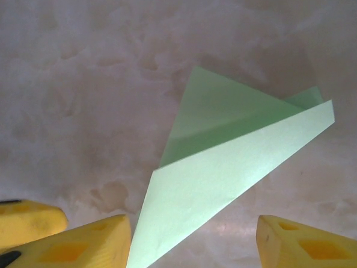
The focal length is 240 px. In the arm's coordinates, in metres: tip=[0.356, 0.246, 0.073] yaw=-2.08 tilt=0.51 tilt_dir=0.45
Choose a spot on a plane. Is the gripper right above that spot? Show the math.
Plane: at (216, 171)
Going straight down, the gripper lands at: (229, 183)
Offset right in the image ≈ -0.007 m
Offset up in the image ≈ 0.008 m
Image right, in the arm's axes = (cos(yaw), sin(yaw)) = (cos(-2.08), sin(-2.08)) = (-0.487, -0.873)
Image up, in the arm's axes = (-sin(yaw), cos(yaw)) = (0.873, -0.487)
Move = offset right * image right + offset up * image up = -0.007 * (-0.487, -0.873) + 0.008 * (0.873, -0.487) = (0.010, 0.002) m
Goal = tip + move = (0.356, 0.246) + (0.010, 0.002) = (0.366, 0.248) m
Length of the move = sqrt(0.010^2 + 0.002^2) = 0.010 m
Lined up (within 0.02 m)? 0.010 < 0.02, so yes
